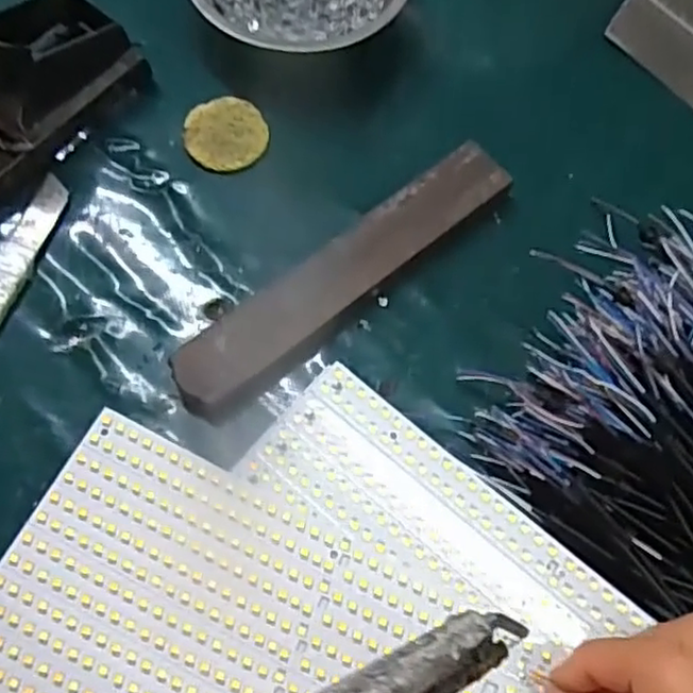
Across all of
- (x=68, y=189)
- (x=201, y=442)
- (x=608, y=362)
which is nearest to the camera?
(x=608, y=362)

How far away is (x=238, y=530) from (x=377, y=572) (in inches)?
2.30

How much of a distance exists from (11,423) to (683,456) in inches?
11.78

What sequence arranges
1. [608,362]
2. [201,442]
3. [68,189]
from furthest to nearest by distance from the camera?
[68,189]
[201,442]
[608,362]

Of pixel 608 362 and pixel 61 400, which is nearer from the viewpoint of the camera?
pixel 608 362

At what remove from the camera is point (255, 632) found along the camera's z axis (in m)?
0.28

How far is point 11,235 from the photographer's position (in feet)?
1.22

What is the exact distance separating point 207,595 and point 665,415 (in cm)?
19.6

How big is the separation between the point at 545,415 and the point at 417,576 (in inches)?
3.77

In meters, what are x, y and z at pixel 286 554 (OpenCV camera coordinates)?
(-0.024, 0.083, 0.289)

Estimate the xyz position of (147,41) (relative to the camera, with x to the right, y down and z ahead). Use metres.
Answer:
(-0.120, -0.183, 0.435)

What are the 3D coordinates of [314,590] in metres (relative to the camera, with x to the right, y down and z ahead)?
(-0.013, 0.096, 0.284)

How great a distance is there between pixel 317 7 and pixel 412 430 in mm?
276

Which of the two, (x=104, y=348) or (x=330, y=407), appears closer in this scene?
(x=330, y=407)

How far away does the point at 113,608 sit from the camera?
0.914ft

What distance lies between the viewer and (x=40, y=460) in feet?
1.10

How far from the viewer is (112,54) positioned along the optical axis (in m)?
0.40

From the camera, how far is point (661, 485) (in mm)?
300

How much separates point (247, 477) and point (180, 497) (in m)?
0.03

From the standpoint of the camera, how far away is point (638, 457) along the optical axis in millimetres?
303

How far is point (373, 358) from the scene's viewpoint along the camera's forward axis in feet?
1.18

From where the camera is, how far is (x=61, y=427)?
0.34 meters
